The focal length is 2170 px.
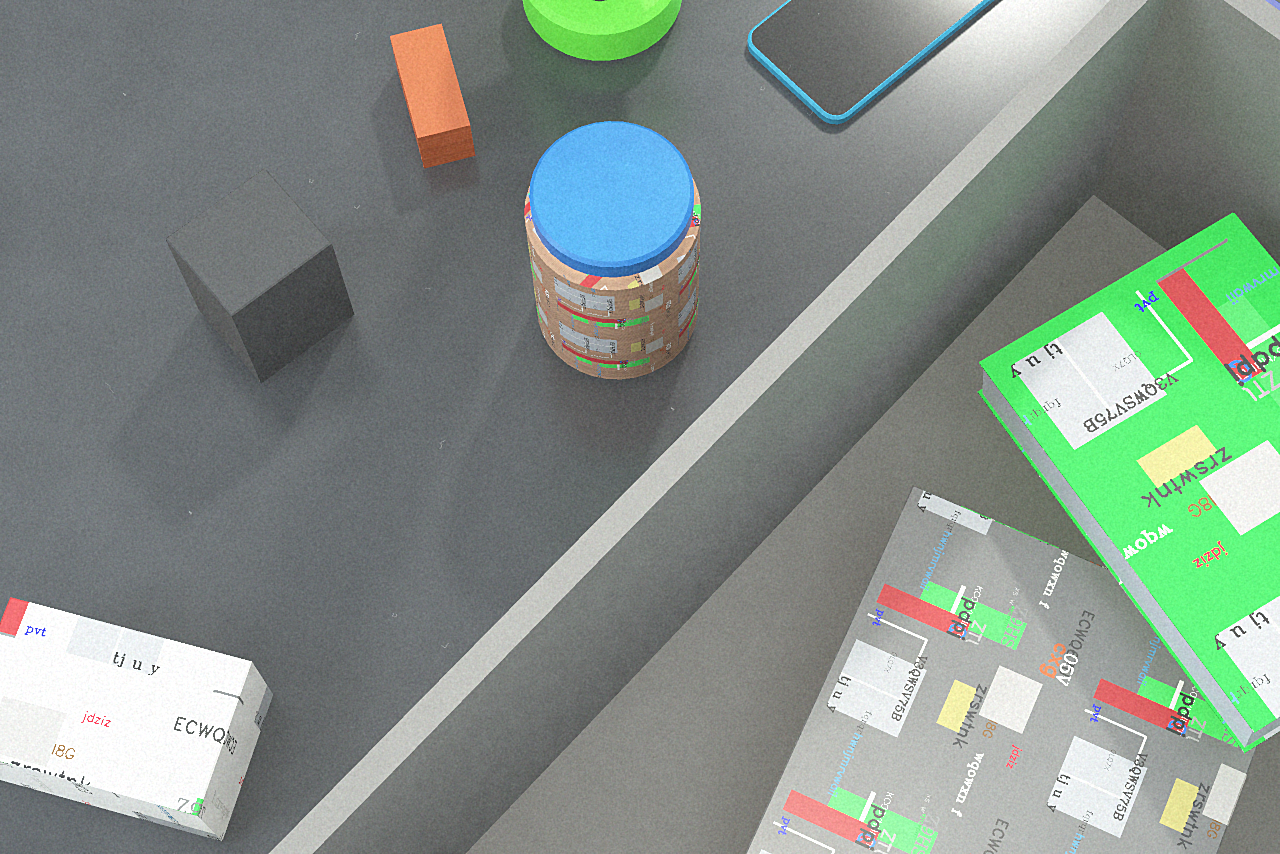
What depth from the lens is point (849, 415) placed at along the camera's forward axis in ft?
3.539

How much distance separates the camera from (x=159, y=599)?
1.114 m

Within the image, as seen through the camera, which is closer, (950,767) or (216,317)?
(950,767)

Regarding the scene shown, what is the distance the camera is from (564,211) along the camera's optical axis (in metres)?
1.044

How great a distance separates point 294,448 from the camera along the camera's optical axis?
3.756 feet

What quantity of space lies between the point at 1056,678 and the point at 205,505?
44.5cm

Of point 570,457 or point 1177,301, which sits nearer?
point 1177,301

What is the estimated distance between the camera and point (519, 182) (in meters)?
1.203

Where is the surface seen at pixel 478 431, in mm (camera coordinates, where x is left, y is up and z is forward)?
(86, -2, 1147)

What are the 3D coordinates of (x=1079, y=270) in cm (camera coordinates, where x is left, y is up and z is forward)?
(-23.8, 8.5, 117.5)

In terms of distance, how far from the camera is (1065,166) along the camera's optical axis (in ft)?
3.562

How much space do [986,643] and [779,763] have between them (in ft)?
0.396

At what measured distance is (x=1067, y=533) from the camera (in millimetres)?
1118

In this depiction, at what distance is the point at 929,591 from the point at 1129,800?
0.443 ft

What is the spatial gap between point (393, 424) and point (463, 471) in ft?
0.153

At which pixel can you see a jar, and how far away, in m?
(614, 249), 1.036 m

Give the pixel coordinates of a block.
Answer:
(433, 96)

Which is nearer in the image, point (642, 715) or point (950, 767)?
point (950, 767)

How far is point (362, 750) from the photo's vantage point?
1083 millimetres
